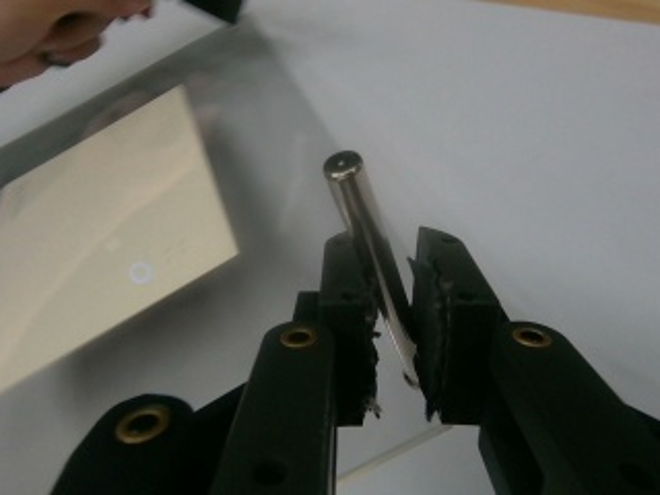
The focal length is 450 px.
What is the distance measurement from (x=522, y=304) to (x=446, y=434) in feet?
0.203

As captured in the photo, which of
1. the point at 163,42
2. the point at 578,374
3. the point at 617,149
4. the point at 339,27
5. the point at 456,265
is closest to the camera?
the point at 578,374

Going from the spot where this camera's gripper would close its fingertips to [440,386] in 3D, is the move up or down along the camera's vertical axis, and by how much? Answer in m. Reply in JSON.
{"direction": "down", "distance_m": 0.018}

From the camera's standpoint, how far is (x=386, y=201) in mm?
239

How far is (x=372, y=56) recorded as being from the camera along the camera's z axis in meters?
0.326

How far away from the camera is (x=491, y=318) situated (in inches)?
2.90

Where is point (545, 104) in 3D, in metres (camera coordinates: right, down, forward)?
(0.121, -0.081, 0.247)

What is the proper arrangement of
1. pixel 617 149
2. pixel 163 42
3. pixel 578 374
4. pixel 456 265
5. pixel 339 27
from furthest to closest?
pixel 163 42, pixel 339 27, pixel 617 149, pixel 456 265, pixel 578 374

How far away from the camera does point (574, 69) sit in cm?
25.7

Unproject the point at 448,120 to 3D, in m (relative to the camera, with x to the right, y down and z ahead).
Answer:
(0.070, -0.075, 0.262)

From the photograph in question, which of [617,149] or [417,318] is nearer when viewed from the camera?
[417,318]

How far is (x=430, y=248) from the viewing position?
0.299 ft

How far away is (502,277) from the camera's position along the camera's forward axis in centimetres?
19.3

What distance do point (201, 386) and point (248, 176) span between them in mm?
134

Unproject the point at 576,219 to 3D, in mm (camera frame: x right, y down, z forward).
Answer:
(112, -13, 199)

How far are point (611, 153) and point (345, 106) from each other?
0.528 feet

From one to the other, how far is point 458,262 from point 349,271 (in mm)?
21

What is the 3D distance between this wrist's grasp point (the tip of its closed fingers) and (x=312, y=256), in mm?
121

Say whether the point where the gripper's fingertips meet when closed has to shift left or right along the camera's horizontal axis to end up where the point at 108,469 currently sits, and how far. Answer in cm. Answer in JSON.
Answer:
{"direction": "left", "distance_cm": 3.8}

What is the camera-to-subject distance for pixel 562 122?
0.235 metres

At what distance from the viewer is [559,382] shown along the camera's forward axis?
0.060 m

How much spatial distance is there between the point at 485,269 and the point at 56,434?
21.3 centimetres

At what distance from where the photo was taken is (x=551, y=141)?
230mm

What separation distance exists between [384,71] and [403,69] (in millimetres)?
13

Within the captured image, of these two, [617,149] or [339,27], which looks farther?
[339,27]

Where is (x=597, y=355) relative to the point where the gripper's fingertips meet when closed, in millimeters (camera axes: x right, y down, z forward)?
(87, 34, 51)
